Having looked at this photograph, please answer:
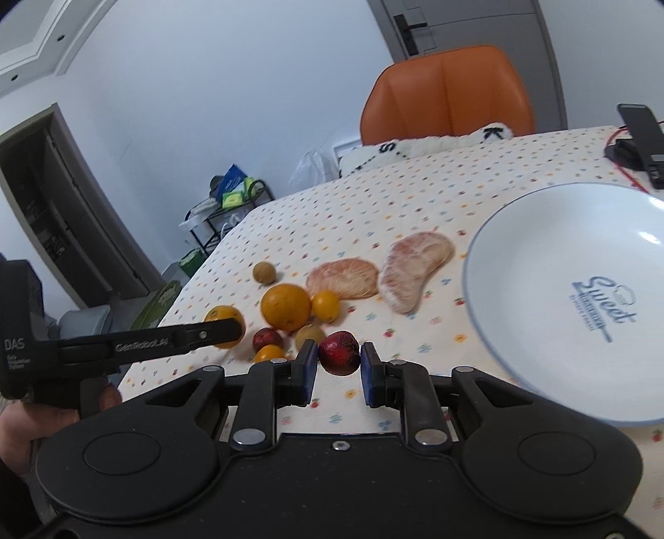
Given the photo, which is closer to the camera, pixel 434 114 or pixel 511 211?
pixel 511 211

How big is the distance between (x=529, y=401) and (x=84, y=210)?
3.123m

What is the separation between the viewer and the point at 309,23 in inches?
48.32

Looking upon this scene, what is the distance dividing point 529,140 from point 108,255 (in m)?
3.175

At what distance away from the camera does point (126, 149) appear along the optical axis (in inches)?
73.98

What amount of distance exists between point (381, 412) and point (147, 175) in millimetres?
2559

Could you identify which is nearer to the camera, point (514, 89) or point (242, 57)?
point (514, 89)

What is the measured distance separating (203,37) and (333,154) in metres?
1.131

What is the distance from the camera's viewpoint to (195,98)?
5.195 ft

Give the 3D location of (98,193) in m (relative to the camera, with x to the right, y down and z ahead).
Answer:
(-2.037, -0.678, 1.956)

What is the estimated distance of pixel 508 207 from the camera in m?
0.213

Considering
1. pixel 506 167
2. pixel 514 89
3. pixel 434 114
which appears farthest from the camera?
pixel 434 114

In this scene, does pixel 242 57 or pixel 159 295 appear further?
pixel 159 295

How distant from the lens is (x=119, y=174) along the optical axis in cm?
204.4

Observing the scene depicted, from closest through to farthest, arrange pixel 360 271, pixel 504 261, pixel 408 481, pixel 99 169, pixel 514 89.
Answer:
pixel 408 481, pixel 504 261, pixel 360 271, pixel 514 89, pixel 99 169

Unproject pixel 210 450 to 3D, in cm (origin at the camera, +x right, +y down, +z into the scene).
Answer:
(-2.5, 3.4, 4.9)

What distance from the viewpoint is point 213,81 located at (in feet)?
4.915

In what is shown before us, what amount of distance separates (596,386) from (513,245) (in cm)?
12.1

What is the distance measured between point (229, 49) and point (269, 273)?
174.8 cm

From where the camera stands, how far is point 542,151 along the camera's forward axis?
34.3 centimetres

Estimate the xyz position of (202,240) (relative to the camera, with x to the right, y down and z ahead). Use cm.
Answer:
(-103.7, -25.2, 215.0)

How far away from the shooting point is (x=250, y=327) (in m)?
0.293

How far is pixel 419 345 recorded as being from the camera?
7.94 inches
